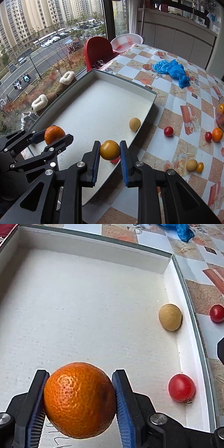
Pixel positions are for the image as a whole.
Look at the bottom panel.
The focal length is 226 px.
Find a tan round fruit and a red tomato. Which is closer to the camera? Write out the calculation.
Tan round fruit: pixel (170, 317), depth ~ 21.5 cm
Red tomato: pixel (181, 387), depth ~ 16.5 cm
Depths: 16.5 < 21.5
Closer to the camera: red tomato
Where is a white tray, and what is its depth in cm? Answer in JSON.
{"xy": [97, 244], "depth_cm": 27.7}
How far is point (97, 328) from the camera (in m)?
0.215
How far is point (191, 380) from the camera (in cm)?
17.2
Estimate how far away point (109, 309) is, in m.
0.234
